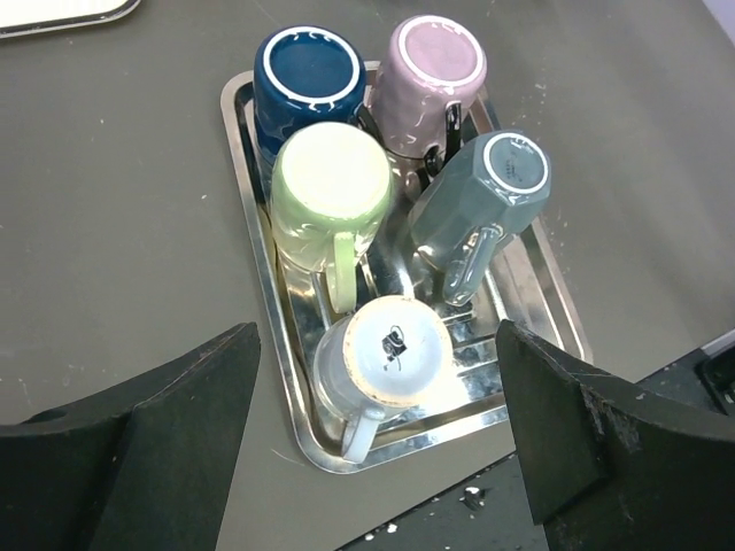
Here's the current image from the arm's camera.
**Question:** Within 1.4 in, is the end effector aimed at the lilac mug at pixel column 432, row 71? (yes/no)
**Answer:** No

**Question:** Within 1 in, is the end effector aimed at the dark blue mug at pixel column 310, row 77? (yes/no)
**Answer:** No

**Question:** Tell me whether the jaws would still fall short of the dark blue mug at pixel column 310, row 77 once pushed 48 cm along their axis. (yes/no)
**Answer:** No

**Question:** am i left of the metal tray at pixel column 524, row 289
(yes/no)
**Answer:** Yes

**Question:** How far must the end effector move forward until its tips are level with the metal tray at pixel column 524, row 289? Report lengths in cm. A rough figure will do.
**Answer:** 17 cm

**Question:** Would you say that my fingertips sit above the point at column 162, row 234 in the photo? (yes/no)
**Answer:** No

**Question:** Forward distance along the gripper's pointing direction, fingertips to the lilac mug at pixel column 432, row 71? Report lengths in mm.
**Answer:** 263 mm

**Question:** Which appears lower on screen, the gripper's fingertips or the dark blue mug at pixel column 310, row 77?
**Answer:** The gripper's fingertips

